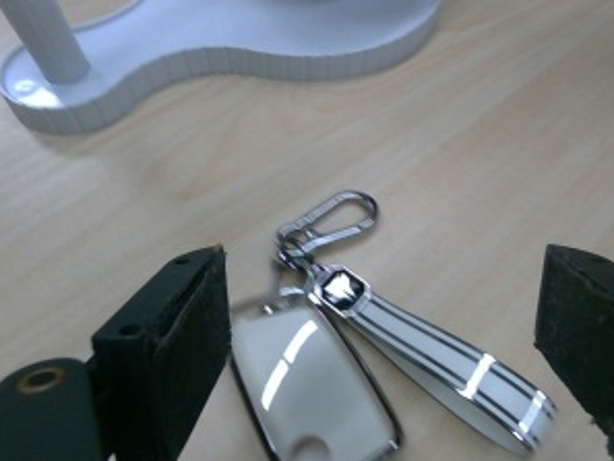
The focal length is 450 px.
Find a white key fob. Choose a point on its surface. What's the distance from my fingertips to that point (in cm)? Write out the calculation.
Where the fingertips would meet: at (387, 269), depth ≈ 11.4 cm
White key fob: at (329, 431), depth ≈ 13.8 cm
Ahead = object depth - fingertip depth = 13.8 - 11.4 = 2.4 cm
Right of the fingertips ≈ -1.6 cm
Down from the fingertips ≈ 5.2 cm
Total distance = sqrt(ahead^2 + right^2 + down^2) = sqrt(2.4^2 + (-1.6)^2 + 5.2^2) = 5.9 cm
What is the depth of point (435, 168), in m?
0.210
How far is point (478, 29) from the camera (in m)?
0.269
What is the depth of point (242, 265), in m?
0.177
